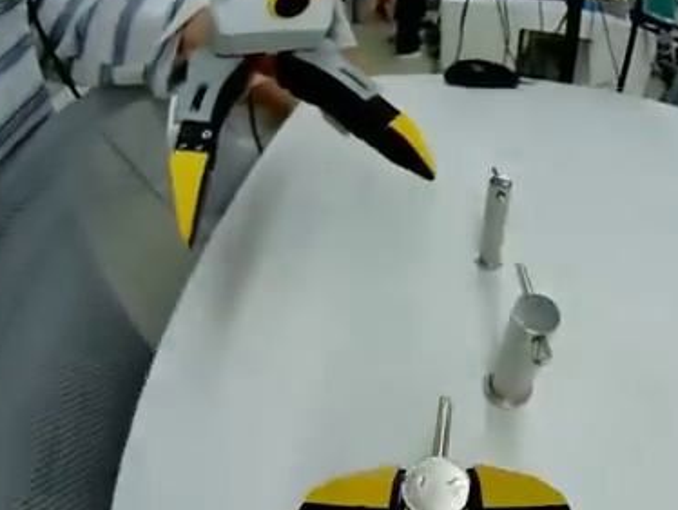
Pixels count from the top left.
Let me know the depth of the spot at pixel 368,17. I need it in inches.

About 170.9 in.

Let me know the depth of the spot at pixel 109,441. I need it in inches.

About 8.5 in.

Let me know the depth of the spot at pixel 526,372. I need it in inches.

About 5.8 in.

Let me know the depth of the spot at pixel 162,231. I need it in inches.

About 12.0 in.

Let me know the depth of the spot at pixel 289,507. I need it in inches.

About 6.0 in.

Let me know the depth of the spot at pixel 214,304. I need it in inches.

About 10.1 in.

